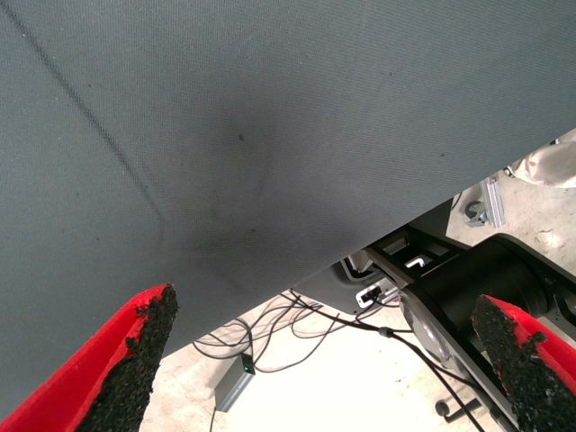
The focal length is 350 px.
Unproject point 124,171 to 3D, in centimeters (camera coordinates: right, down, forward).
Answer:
(-7.2, -2.0, 14.8)

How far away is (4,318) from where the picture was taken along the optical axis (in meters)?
0.159

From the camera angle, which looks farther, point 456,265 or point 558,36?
point 456,265

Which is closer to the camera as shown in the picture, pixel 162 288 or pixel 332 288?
pixel 162 288

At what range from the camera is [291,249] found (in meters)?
0.185

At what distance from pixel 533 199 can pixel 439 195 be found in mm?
1496

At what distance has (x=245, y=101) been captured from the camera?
0.150m

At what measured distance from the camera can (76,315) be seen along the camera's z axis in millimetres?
168

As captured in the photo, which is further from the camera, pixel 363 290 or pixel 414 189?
pixel 363 290

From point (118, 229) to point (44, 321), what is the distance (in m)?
0.059

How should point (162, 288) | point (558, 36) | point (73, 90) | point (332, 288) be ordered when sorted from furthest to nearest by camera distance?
point (332, 288) → point (558, 36) → point (73, 90) → point (162, 288)

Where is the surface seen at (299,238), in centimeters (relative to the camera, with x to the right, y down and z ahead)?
(0.3, 1.0, 18.3)

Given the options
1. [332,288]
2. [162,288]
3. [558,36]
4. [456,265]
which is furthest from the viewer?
[332,288]

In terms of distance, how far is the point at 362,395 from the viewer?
63.11 inches

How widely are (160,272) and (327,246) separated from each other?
8.6 centimetres

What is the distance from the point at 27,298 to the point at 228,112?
0.410ft

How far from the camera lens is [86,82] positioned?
0.132m

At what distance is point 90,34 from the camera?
0.414 ft

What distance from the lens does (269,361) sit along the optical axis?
53.89 inches

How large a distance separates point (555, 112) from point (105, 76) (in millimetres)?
227

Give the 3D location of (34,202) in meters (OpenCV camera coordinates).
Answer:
(-0.108, -0.007, 0.144)

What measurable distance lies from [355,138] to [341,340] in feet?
4.503

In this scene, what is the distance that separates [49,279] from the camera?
0.158 meters
